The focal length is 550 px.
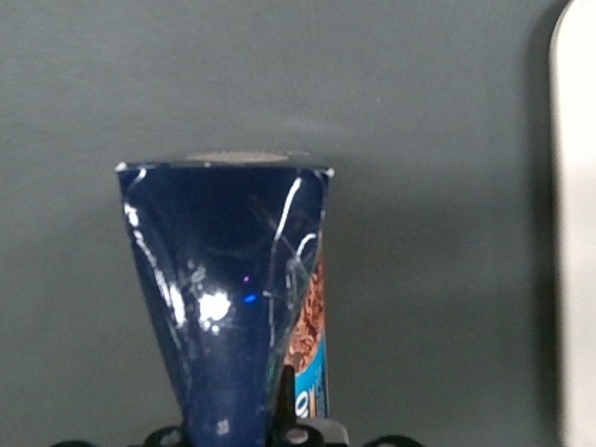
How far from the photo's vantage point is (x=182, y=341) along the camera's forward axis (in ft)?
0.366

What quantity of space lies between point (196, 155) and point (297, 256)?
121mm

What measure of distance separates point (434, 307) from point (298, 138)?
0.099 m

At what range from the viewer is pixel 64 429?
9.44 inches

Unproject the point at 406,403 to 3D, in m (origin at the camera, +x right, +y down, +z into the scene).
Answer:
(0.051, 0.085, 0.263)

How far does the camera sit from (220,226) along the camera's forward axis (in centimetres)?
11.3

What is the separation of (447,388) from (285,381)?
14.1 centimetres

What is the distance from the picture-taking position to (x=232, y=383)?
0.111 metres

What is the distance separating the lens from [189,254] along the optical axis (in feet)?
0.366

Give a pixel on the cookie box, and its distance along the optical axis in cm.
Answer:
(234, 287), 11.2 cm

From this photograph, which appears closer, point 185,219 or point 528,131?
point 185,219

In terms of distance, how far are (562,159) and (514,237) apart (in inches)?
1.55

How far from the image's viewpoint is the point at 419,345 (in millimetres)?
257

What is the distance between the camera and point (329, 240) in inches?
9.48

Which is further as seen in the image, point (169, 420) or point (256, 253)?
point (169, 420)

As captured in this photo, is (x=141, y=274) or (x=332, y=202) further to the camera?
(x=332, y=202)

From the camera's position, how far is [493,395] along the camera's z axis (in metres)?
0.264

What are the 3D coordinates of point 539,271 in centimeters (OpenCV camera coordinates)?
(10.9, 2.2, 25.2)
